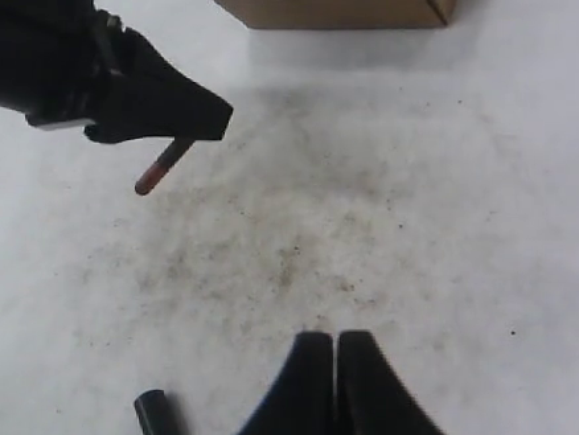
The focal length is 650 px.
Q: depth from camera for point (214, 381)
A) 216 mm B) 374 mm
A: B) 374 mm
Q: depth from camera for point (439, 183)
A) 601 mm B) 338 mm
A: B) 338 mm
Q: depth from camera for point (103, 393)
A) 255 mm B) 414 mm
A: B) 414 mm
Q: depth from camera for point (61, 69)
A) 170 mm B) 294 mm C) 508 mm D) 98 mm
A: B) 294 mm
